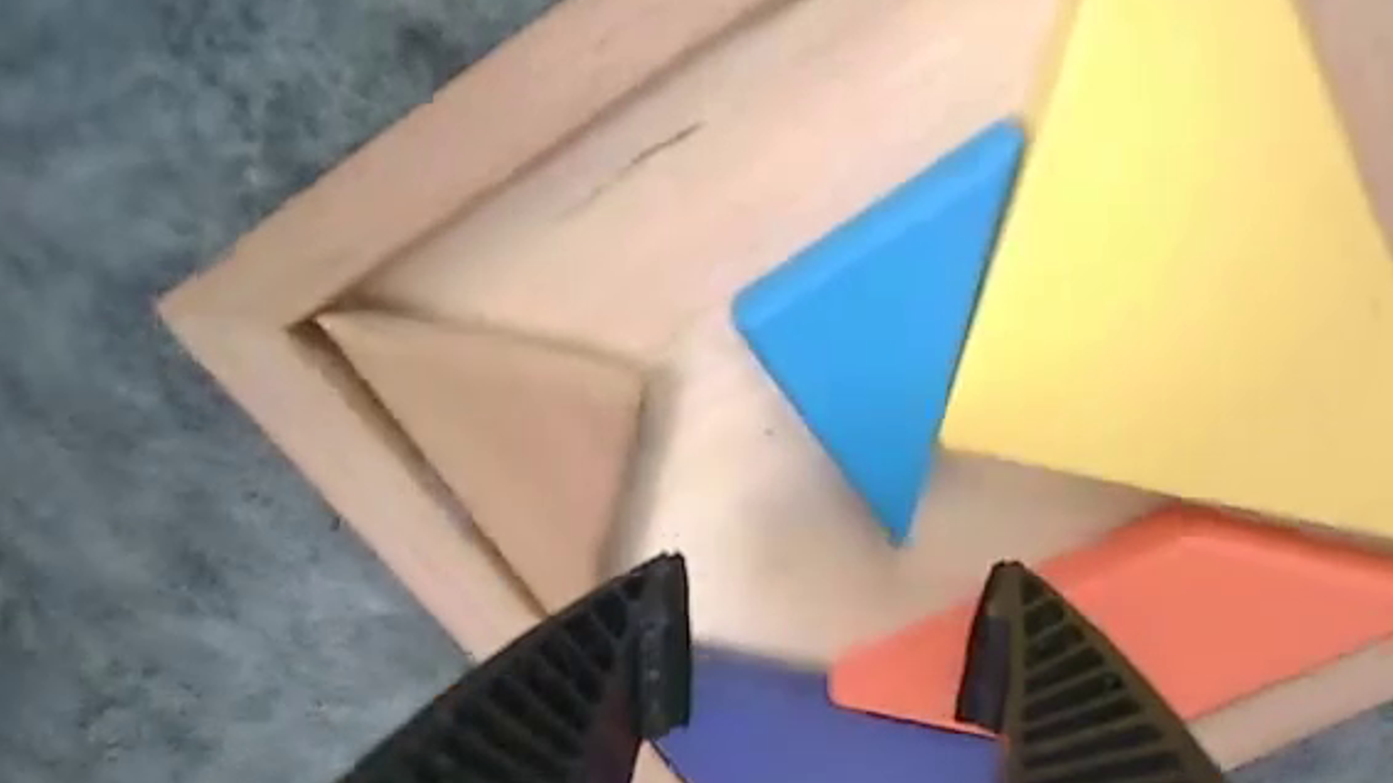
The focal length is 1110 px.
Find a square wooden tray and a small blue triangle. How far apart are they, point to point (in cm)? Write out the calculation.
Square wooden tray: pixel (855, 6), depth ≈ 10.9 cm
Small blue triangle: pixel (855, 326), depth ≈ 12.0 cm
Difference in the image plane ≈ 3.0 cm
Depth difference = 12.0 - 10.9 = 1.1 cm
Distance = √(difference in the image plane² + depth difference²) = √(3.0² + 1.1²) = 3.2 cm
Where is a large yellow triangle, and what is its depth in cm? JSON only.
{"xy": [1194, 326], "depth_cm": 11.7}
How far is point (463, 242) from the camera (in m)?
0.119
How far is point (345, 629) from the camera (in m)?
0.145
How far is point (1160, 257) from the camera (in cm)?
11.4
